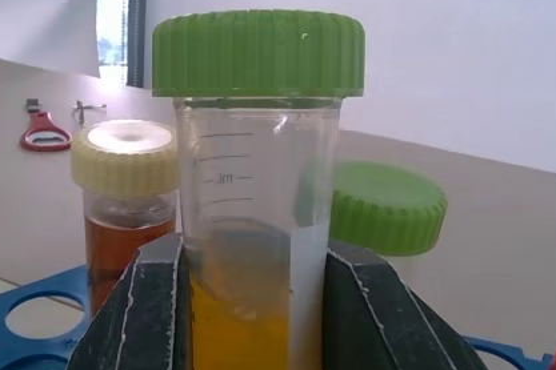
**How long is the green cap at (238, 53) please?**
32 mm

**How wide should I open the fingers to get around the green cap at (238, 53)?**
12 mm

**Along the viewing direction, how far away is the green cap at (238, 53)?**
72 mm

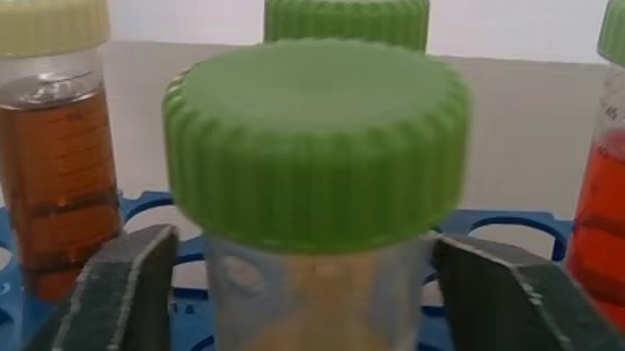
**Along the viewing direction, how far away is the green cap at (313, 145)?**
63 mm

